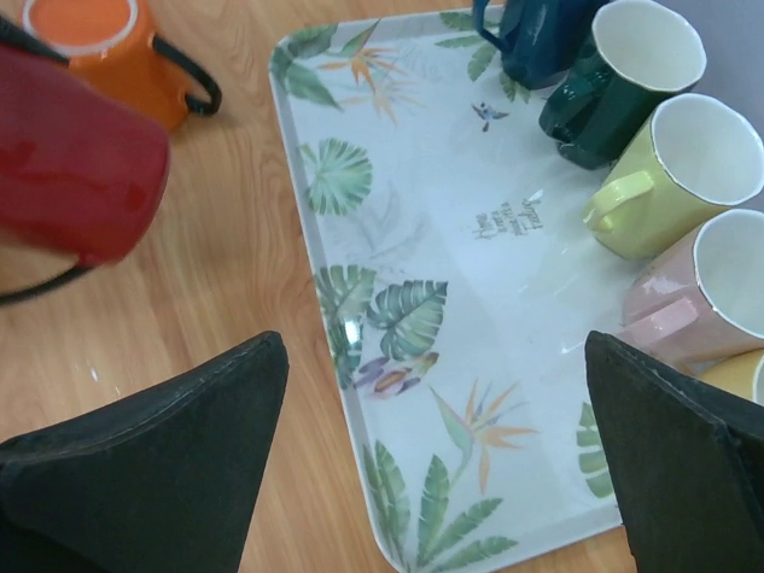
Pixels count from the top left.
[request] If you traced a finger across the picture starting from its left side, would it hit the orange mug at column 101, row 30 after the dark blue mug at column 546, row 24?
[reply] no
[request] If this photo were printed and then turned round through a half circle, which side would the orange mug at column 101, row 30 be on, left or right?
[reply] right
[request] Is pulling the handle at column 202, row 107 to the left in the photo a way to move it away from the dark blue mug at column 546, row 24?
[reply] yes
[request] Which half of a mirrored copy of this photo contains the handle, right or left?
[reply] right
